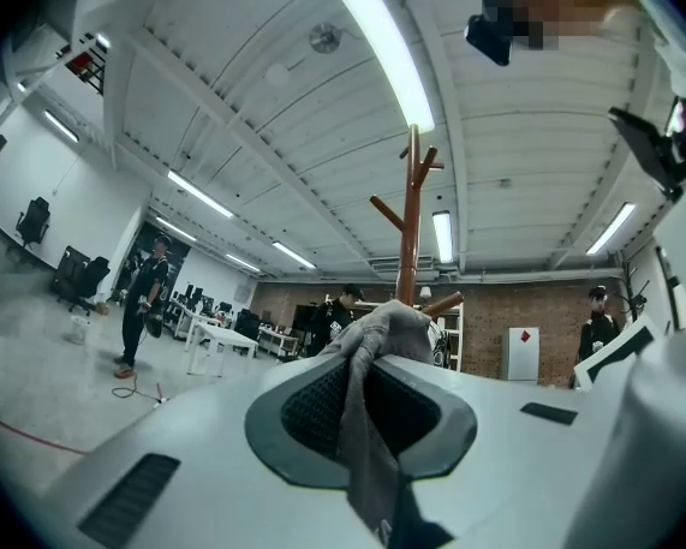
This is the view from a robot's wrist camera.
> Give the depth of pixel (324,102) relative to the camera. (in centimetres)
about 120.0 centimetres
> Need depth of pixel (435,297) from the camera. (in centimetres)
about 342.9 centimetres
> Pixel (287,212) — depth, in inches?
about 115.5 inches
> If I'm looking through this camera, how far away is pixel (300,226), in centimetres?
about 330.3 centimetres
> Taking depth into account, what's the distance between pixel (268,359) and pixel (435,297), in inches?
about 171.8 inches
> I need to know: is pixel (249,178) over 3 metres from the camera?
no
